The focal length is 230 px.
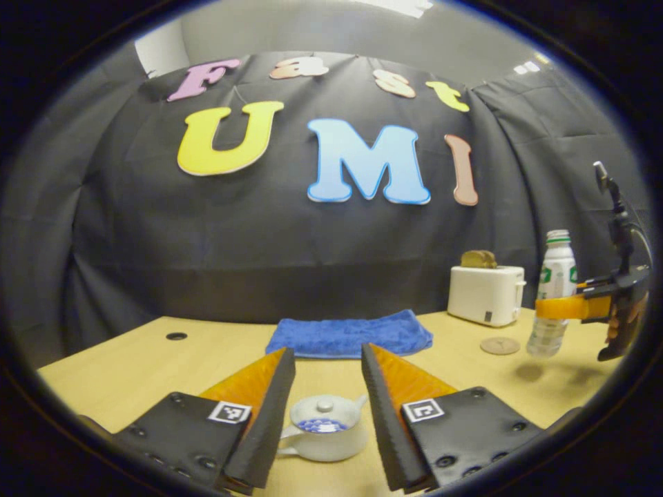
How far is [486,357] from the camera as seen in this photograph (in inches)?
12.06

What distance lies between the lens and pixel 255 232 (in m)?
0.56

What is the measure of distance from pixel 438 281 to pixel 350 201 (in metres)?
0.39

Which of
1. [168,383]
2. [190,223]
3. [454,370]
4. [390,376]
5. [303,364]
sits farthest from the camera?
[190,223]

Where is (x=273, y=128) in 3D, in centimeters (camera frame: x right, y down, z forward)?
(-17.7, -43.5, 58.5)

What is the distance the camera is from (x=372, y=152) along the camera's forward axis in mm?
621

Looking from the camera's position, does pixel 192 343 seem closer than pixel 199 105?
Yes

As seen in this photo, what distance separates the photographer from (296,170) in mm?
586

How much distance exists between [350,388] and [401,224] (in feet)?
1.66

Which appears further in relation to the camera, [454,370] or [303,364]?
[303,364]

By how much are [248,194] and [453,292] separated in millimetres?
688

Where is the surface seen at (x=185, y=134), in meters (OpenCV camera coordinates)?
(-0.484, -0.444, 0.524)

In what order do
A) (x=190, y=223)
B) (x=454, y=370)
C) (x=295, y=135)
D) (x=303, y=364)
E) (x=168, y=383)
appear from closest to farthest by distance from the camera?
(x=168, y=383), (x=454, y=370), (x=303, y=364), (x=190, y=223), (x=295, y=135)

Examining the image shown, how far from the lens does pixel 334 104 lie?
623 mm

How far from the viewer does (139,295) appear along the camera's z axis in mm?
491

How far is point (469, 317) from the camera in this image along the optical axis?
519mm

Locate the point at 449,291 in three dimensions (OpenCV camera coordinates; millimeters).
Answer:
(380, 153, 621)

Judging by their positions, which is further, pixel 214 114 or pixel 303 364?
pixel 214 114

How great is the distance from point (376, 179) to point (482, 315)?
0.54 meters

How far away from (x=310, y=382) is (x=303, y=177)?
1.833 ft

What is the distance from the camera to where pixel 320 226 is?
0.59m

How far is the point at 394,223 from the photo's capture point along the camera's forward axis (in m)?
0.62

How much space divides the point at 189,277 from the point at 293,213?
365 millimetres
